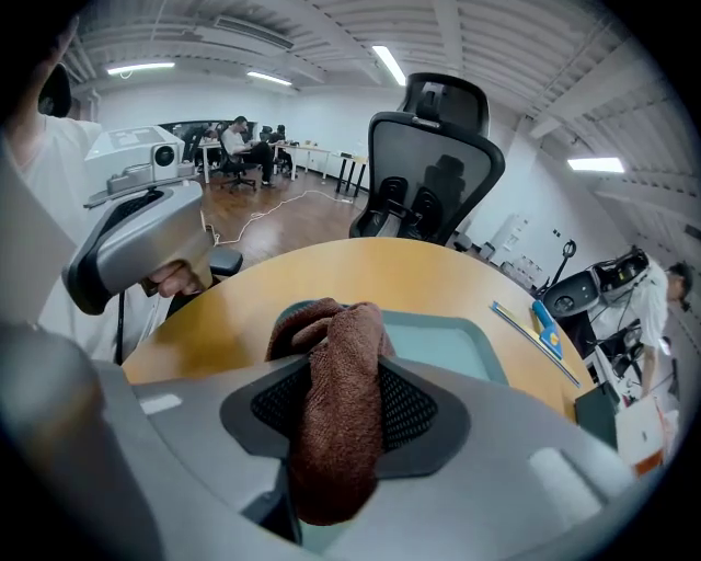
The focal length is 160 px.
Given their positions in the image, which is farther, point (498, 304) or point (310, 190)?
point (310, 190)

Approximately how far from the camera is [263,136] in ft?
9.922

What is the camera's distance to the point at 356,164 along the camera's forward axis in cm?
346.9

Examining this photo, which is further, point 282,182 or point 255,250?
point 282,182

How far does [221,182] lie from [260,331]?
13.705 feet

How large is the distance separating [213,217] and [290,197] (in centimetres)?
132.0

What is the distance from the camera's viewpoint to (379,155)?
2.071 ft

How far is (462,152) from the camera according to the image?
0.400 m

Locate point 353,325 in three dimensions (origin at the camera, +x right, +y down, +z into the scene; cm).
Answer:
(0.3, 2.9, 9.4)

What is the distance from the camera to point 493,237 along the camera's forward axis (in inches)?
111.73

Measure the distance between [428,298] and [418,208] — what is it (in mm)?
551

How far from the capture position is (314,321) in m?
0.115

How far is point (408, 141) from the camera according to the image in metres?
0.505

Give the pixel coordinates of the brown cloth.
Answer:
[342,407]

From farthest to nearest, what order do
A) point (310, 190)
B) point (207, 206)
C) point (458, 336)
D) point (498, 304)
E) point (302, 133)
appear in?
point (302, 133) > point (310, 190) > point (207, 206) > point (498, 304) > point (458, 336)

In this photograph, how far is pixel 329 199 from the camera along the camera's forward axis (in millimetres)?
2928

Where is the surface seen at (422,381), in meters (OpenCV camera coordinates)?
(0.035, 0.050, 0.066)

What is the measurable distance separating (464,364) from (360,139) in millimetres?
4403
